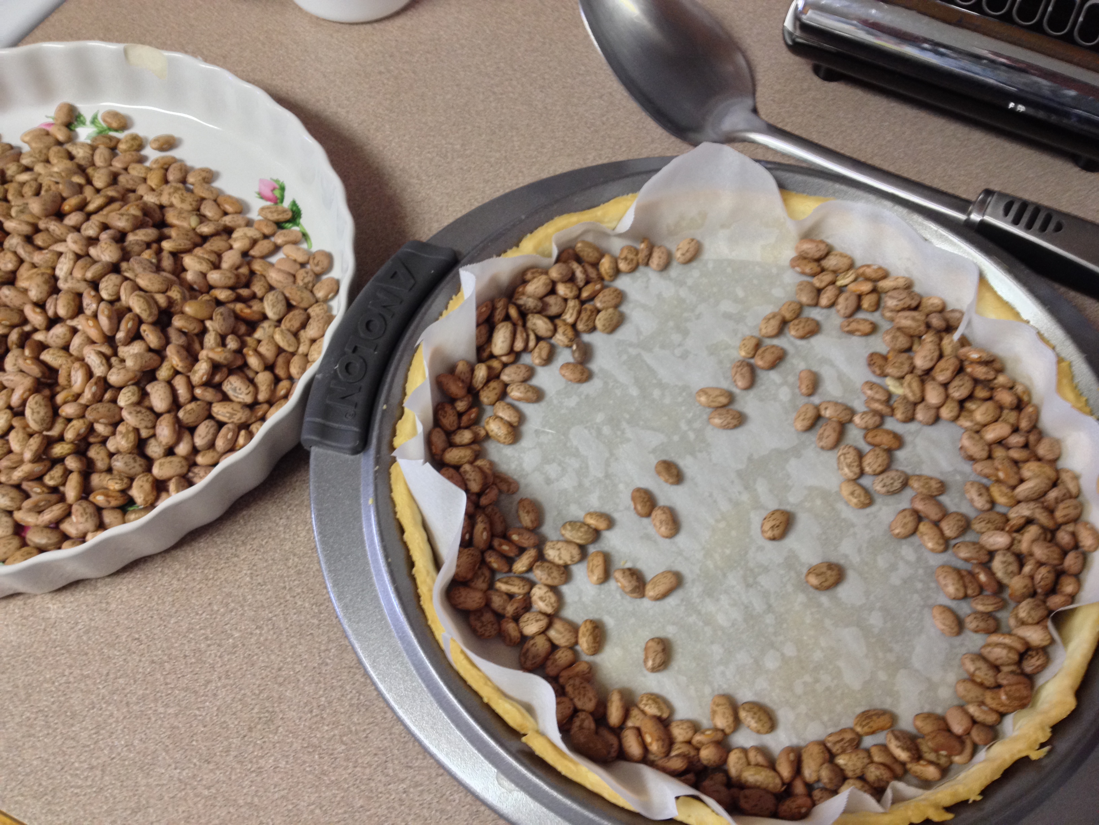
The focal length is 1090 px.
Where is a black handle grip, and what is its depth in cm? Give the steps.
Location: (369, 346)
Edge pixels: (310, 448), (424, 243)
Size in pixels = √((424 − 310)² + (448 − 243)²) = 235 px
True size ≈ 8.2 cm
Depth = focal length × true size / size in pixels = 1090 × 8.2 / 235 = 38.0 cm
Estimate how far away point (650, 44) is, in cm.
47.1
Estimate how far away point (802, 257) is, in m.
0.410
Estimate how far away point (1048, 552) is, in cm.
35.4
